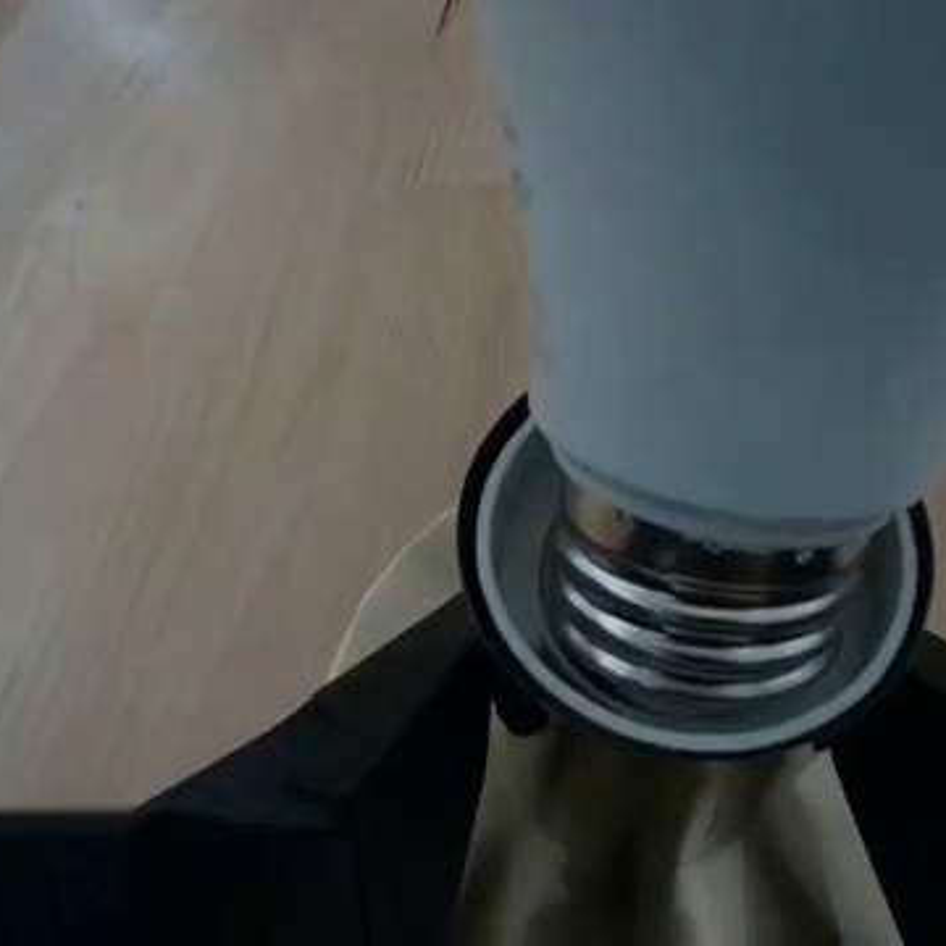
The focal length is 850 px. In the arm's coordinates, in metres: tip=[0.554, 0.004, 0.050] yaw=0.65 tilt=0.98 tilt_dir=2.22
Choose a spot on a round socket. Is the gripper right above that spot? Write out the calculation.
Round socket: pixel (521, 563)
Going straight down, the gripper lands at: (637, 741)
Offset right in the picture: about -0.016 m
Offset up in the picture: about -0.006 m (measured parallel to the ground, though from here the point appears above the landing spot)
Picture right, in the arm's axes = (cos(yaw), sin(yaw)) = (cos(0.65), sin(0.65)) = (0.796, 0.605)
Picture up, in the arm's axes = (-sin(yaw), cos(yaw)) = (-0.605, 0.796)
Move = offset right * picture right + offset up * picture up = -0.016 * (0.796, 0.605) + (-0.006) * (-0.605, 0.796) = (-0.009, -0.014) m
New position = tip + move = (0.554, 0.004) + (-0.009, -0.014) = (0.545, -0.010) m
Length of the move = sqrt((-0.009)^2 + (-0.014)^2) = 0.017 m
Lined up (within 0.02 m)? 0.017 < 0.02, so yes
